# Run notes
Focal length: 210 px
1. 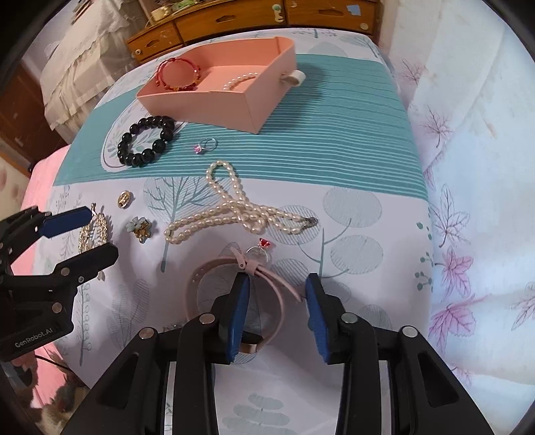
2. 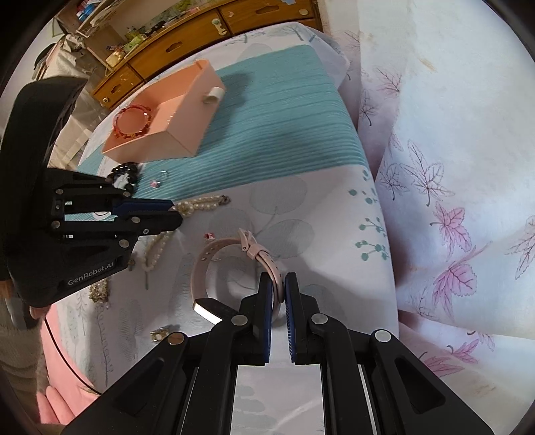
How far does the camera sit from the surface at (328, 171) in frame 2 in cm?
~16.8cm
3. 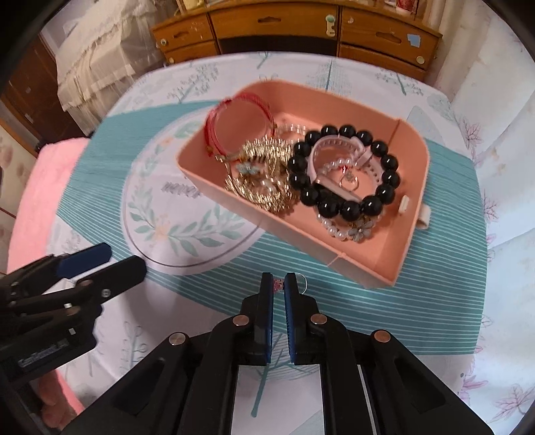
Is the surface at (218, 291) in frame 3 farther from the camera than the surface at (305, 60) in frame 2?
nope
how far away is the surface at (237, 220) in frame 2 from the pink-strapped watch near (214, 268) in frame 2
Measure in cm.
~4.7cm
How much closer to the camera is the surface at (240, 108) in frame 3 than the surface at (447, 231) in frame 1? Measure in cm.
9.5cm
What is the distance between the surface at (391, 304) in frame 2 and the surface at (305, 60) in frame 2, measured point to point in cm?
~32.3cm
